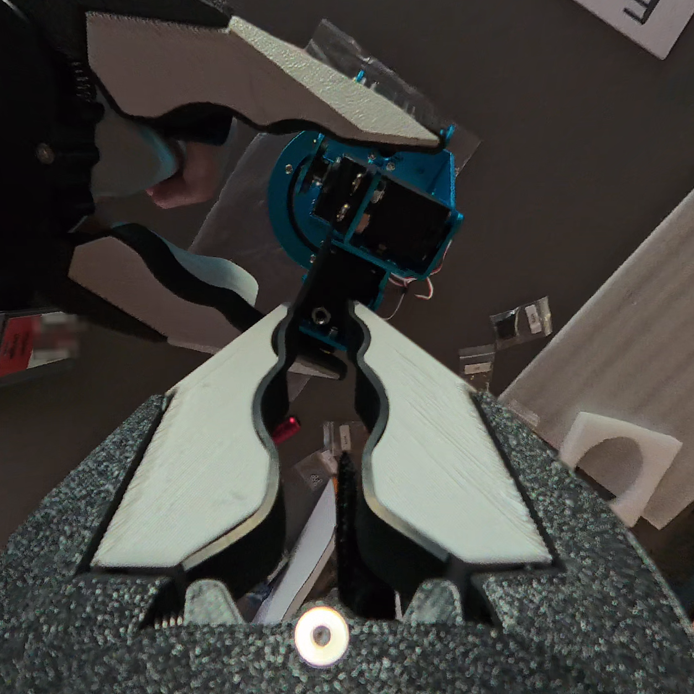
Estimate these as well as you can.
(1) Which has the lower depth value, the blue servo assembly @ (376, 218) or the table @ (514, 62)?
1. the blue servo assembly
2. the table
Solution: 1
(2) distance camera the spot at pixel (599, 215)
1. 0.891 metres
2. 0.634 metres
3. 0.451 metres
4. 1.253 metres
Solution: 3
(3) Please identify which of the spot at pixel (209, 162) and the spot at pixel (456, 266) is nearest the camera.
1. the spot at pixel (209, 162)
2. the spot at pixel (456, 266)
Solution: 1
(4) What distance separates the spot at pixel (54, 224) from the camera?
1. 0.144 metres
2. 0.840 metres
3. 0.467 metres
4. 0.260 metres
Solution: 1
(5) Q: distance between the table @ (514, 62) and the blue servo assembly @ (376, 218)?
1. 0.254 metres
2. 0.368 metres
Solution: 2
(6) So how far away from us is the spot at pixel (466, 176) in this picture?
1. 0.130 metres
2. 0.430 metres
3. 0.781 metres
4. 0.236 metres
Solution: 2
(7) What's the depth of the spot at pixel (198, 143) in this frame?
1. 0.090 metres
2. 0.475 metres
3. 0.157 metres
4. 0.273 metres
Solution: 3
(8) How much distance separates the camera from the spot at pixel (554, 21)?
1. 0.401 metres
2. 0.873 metres
Solution: 1
